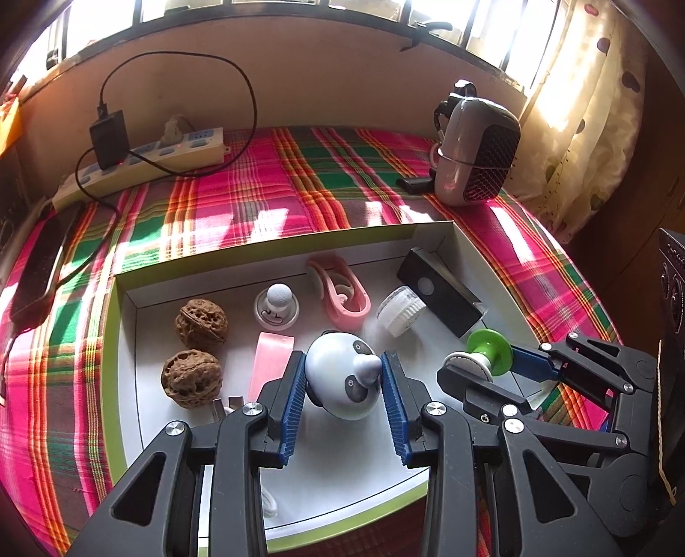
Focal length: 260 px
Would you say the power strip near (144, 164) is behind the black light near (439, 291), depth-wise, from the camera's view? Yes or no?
Yes
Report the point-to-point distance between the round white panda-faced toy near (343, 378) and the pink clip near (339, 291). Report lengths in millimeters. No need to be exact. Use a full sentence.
The distance of the round white panda-faced toy near (343, 378) from the pink clip near (339, 291) is about 60 mm.
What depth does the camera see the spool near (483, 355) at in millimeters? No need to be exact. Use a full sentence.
Along the camera's viewing axis, the spool near (483, 355) is 127 mm out.
